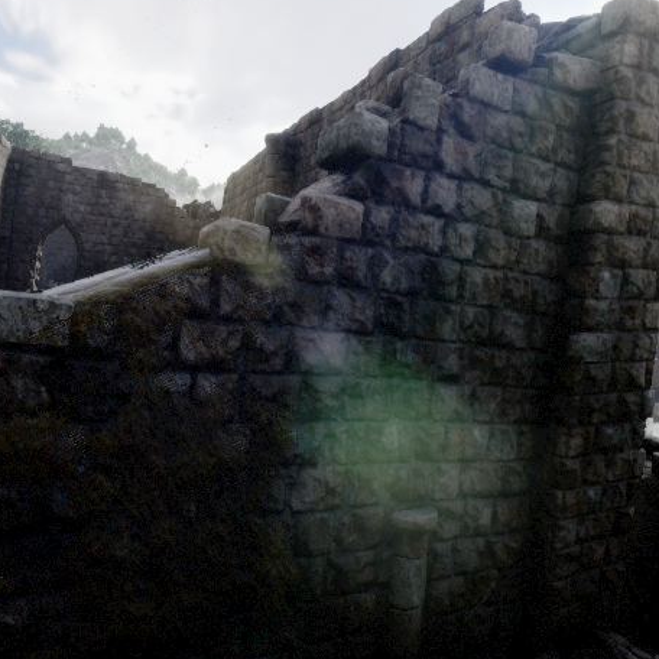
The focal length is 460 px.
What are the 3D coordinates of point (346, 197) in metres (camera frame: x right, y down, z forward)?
(0.14, -1.21, 4.18)

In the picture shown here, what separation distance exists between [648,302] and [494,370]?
2.15 m

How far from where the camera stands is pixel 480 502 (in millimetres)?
5338

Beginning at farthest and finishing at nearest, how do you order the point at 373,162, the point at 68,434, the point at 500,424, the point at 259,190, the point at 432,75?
the point at 259,190
the point at 432,75
the point at 500,424
the point at 373,162
the point at 68,434

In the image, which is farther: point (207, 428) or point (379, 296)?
point (379, 296)

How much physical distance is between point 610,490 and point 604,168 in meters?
3.69

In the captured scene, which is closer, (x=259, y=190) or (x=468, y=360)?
(x=468, y=360)

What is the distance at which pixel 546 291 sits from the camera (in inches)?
213

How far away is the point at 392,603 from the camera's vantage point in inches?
192

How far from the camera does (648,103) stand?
210 inches

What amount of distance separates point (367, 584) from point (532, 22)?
24.2ft

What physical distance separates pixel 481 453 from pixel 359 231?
2814 millimetres

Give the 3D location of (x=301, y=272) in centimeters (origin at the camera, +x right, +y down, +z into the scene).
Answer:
(-26, -51, 407)

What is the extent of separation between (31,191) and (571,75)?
21.2 metres

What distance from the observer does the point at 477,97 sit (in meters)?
4.65

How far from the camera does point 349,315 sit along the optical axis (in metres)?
4.34

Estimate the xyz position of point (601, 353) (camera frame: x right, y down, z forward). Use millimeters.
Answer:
(2994, 247, 5430)

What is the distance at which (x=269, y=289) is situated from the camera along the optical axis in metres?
3.94

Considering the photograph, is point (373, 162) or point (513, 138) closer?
point (373, 162)

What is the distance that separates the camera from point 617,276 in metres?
5.45

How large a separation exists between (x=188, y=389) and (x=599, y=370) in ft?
14.8

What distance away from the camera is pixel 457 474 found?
5.15m

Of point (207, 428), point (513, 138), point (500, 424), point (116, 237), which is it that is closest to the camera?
point (207, 428)
